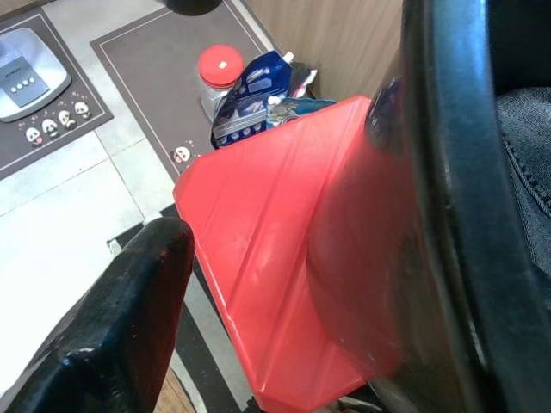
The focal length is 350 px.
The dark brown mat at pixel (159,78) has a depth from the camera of 0.890m.
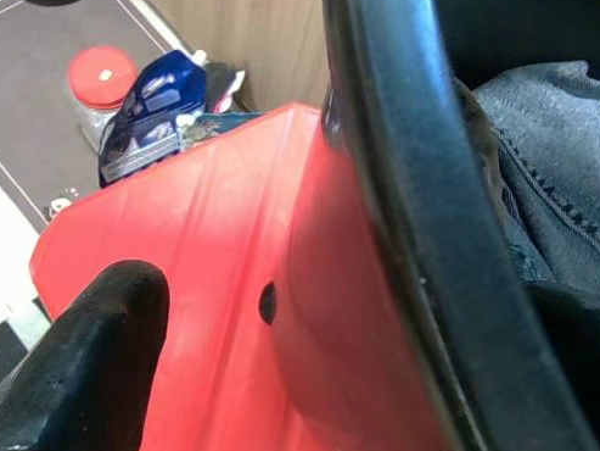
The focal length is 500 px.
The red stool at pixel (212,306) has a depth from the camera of 0.319m.
